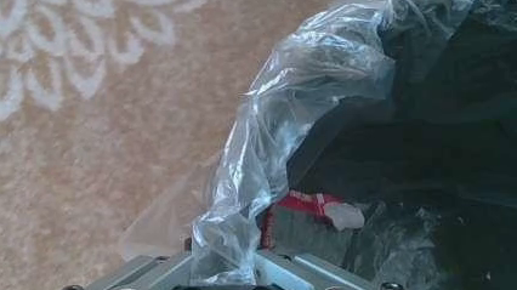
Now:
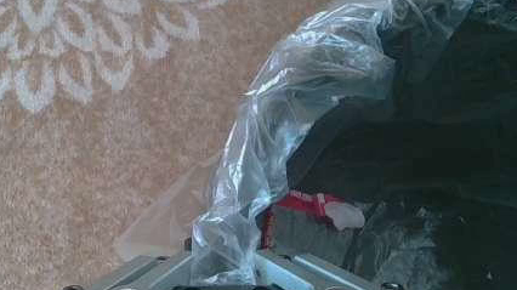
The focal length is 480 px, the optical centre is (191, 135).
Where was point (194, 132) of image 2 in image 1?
[168, 141]
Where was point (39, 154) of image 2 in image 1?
[4, 163]
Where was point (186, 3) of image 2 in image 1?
[161, 6]
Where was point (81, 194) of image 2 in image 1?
[48, 205]
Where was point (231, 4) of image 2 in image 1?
[208, 7]
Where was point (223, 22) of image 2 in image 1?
[200, 26]
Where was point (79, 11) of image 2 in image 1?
[50, 14]
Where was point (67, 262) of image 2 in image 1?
[32, 277]
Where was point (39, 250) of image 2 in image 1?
[2, 264]
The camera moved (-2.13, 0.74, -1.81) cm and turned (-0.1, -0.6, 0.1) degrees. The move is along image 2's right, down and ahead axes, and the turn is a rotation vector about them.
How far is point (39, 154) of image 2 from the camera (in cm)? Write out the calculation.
In image 1: (4, 163)
Lens distortion: small
Without the rotation = (4, 163) rotated by (0.1, 0.6, -0.1) degrees = (10, 162)
Disparity in x = 10 - 39 = -29 px
Pixels from centre = 10 - 191 = -181 px
Depth = (focal length * move right - pixels from centre * move ahead) / disparity = (480 * (-2.13) - (-181) * (-1.81)) / (-29) = (-1022.4 - 327.61) / (-29) = -1350.01 / (-29) = 46.6 cm
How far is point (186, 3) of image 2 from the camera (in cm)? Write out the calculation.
In image 1: (161, 6)
Lens distortion: small
Without the rotation = (161, 6) rotated by (0.1, 0.6, -0.1) degrees = (166, 5)
Disparity in x = 166 - 186 = -20 px
Pixels from centre = 166 - 191 = -25 px
Depth = (focal length * move right - pixels from centre * move ahead) / disparity = (480 * (-2.13) - (-25) * (-1.81)) / (-20) = (-1022.4 - 45.25) / (-20) = -1067.65 / (-20) = 53.4 cm
